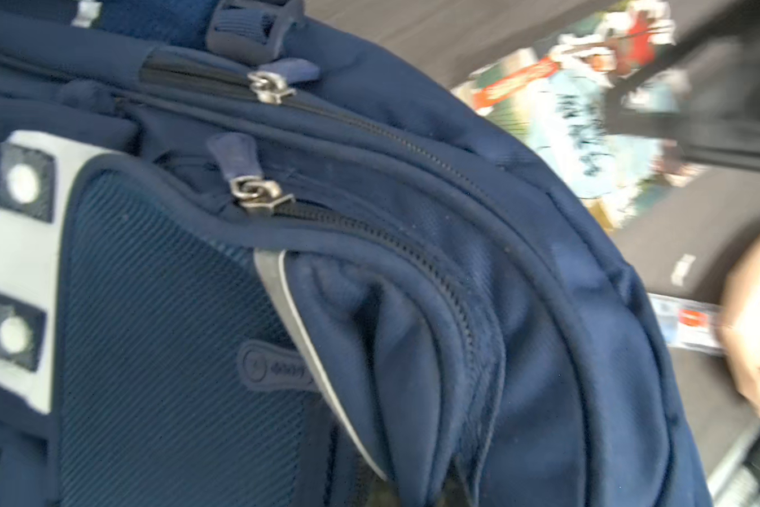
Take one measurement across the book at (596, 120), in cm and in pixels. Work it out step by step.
Actual span ≈ 17.5 cm
Edges: (553, 34), (643, 212)
Span in the image = sqrt((643 - 553)^2 + (212 - 34)^2) = 199 px
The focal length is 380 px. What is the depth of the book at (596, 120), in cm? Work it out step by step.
Depth = focal length * actual span / span in the image = 380 * 17.5 / 199 = 33.4 cm
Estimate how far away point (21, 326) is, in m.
0.137
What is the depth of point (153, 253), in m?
0.117
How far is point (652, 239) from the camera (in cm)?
36.0
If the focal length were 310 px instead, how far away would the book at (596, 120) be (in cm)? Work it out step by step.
Depth = focal length * actual span / span in the image = 310 * 17.5 / 199 = 27.3 cm
